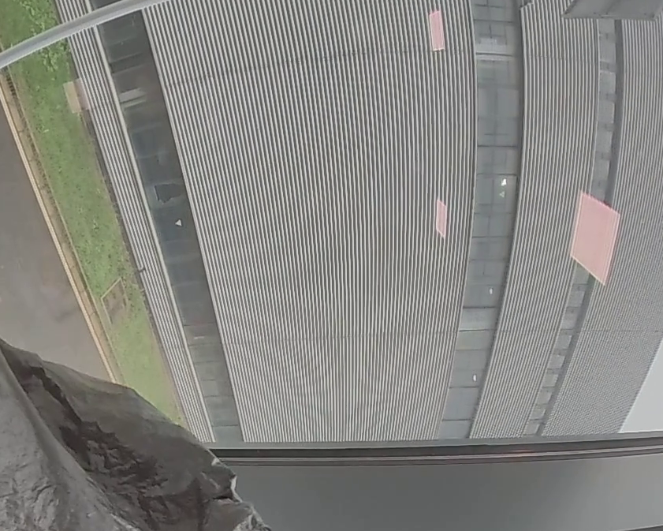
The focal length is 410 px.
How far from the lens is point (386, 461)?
1.938ft

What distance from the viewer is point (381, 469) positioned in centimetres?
58.1

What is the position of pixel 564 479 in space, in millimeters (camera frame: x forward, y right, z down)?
(599, 408, 309)

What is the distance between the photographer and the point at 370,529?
489 millimetres

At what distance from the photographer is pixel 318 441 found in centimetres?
59.3

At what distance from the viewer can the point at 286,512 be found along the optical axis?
1.606 ft

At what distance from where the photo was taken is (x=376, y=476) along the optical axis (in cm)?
56.8

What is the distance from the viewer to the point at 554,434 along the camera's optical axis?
0.64 metres

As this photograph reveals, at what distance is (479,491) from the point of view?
1.865 ft

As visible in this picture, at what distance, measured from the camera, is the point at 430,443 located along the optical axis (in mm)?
618

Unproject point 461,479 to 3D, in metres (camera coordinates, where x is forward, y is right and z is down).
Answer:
(0.585, 0.220, 0.310)

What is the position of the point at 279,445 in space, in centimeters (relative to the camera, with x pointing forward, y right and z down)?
(58.6, -7.1, 27.3)
